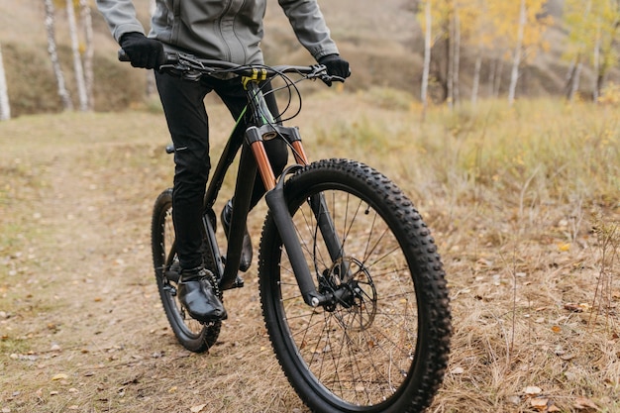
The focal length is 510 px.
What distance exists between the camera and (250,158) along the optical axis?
7.23 ft

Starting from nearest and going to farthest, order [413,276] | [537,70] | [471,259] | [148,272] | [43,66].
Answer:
[413,276] < [471,259] < [148,272] < [43,66] < [537,70]

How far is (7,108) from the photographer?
48.4ft

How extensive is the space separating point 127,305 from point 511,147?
4117 millimetres

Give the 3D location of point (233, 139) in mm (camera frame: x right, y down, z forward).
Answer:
(-377, -331, 2500)

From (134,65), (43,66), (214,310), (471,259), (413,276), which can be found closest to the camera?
(413,276)

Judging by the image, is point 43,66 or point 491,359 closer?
point 491,359

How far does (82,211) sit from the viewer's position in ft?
22.9

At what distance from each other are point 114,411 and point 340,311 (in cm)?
126

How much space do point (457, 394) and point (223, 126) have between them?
851cm

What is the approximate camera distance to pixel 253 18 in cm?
249

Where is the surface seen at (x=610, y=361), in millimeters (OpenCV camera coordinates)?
(1203, 623, 2039)

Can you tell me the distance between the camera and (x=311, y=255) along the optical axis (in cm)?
234

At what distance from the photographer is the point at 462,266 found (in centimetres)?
346

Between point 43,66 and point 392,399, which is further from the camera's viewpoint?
point 43,66

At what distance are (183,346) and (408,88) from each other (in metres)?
33.6

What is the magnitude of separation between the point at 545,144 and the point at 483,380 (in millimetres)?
3647

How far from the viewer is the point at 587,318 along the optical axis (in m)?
2.47

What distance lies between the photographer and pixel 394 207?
163 cm

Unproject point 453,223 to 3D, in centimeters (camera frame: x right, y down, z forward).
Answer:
(118, 14, 420)

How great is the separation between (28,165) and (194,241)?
7.43 m

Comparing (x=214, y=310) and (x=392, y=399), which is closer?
(x=392, y=399)

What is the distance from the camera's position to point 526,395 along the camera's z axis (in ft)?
6.52
